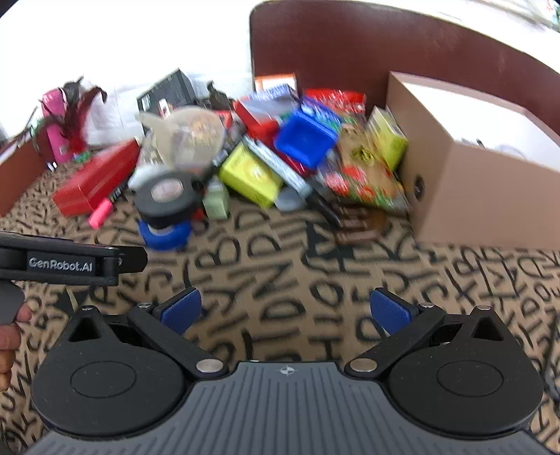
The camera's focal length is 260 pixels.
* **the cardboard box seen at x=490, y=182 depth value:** 18.1 cm
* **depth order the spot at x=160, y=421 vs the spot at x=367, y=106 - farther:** the spot at x=367, y=106
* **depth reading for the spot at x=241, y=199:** 31.2 cm
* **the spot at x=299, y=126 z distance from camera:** 25.6 cm
